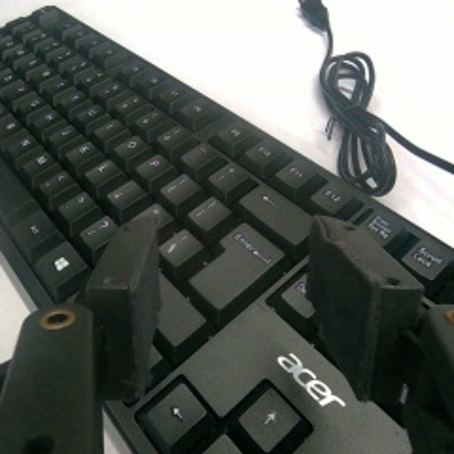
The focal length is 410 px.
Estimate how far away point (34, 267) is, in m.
0.161
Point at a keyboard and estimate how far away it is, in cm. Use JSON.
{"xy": [82, 144], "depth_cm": 20.1}
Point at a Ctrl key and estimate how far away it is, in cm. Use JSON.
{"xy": [61, 267], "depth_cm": 15.7}
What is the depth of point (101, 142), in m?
0.203
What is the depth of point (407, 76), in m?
0.255
